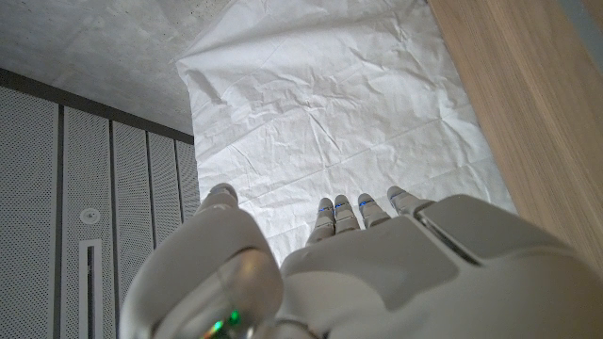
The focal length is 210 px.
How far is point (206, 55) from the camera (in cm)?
83.4
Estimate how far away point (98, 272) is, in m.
0.996
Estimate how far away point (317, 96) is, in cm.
61.8
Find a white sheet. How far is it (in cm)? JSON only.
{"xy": [334, 114], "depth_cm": 59.1}
